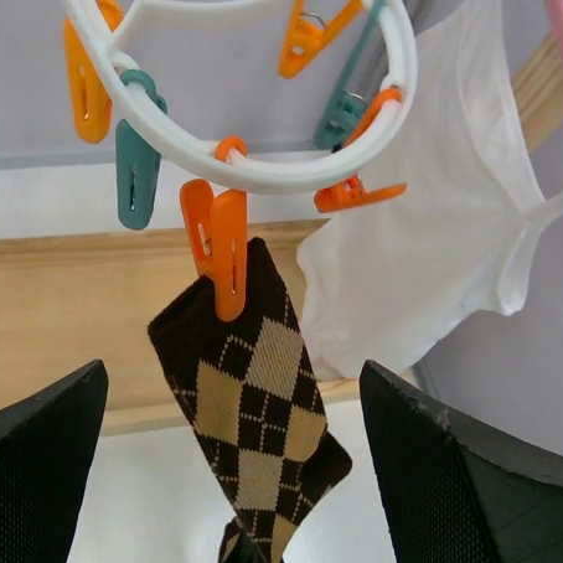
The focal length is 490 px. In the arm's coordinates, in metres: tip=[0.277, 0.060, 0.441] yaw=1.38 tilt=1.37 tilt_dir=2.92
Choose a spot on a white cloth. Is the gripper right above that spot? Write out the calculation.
White cloth: at (429, 261)
Going straight down, the gripper lands at: (182, 508)
Offset right in the picture ≈ 0.173 m
Offset up in the picture ≈ 0.155 m
Picture right, in the arm's axes = (cos(yaw), sin(yaw)) = (cos(1.38), sin(1.38)) = (0.190, 0.982)
Picture up, in the arm's axes = (-sin(yaw), cos(yaw)) = (-0.982, 0.190)
Move = offset right × picture right + offset up × picture up = 0.173 × (0.190, 0.982) + 0.155 × (-0.982, 0.190) = (-0.119, 0.199) m
Goal = tip + move = (0.277, 0.060) + (-0.119, 0.199) = (0.158, 0.259) m
Length of the move = √((-0.119)² + 0.199²) = 0.232 m
Lined up (within 0.02 m)? 0.232 ≥ 0.02, so no
